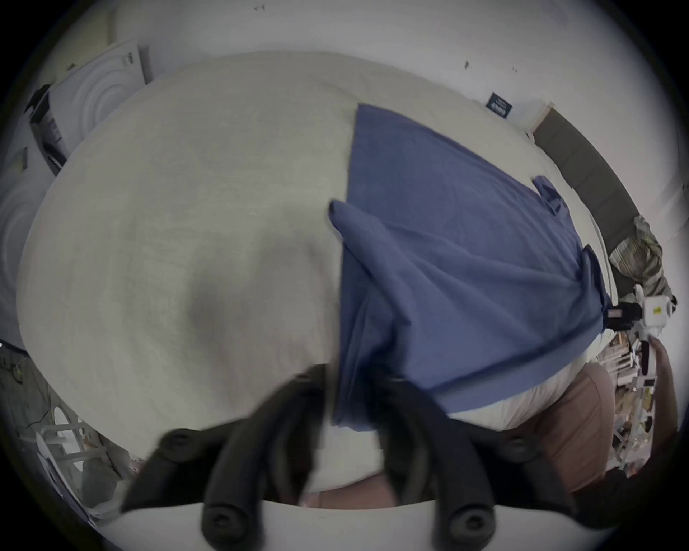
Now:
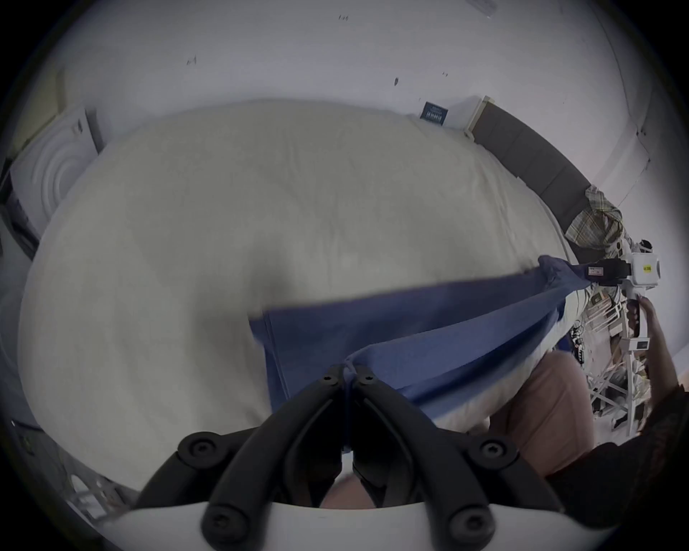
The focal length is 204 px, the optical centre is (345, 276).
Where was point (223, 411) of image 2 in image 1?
[227, 317]
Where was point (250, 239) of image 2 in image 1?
[315, 138]
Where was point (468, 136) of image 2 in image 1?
[529, 136]
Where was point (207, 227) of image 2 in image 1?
[267, 123]
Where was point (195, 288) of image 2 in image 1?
[239, 169]
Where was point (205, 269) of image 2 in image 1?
[256, 154]
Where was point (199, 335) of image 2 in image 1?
[227, 215]
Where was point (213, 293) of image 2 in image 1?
[260, 175]
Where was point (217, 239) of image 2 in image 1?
[276, 133]
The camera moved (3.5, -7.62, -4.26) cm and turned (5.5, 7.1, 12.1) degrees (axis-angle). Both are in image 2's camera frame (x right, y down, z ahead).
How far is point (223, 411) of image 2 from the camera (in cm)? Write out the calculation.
Match in image 1: (227, 317)
Lens distortion: too large to triangulate
Depth by eye ≈ 14.7 cm
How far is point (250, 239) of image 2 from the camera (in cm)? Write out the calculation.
Match in image 1: (315, 138)
Lens distortion: too large to triangulate
Depth by eye ≈ 24.5 cm
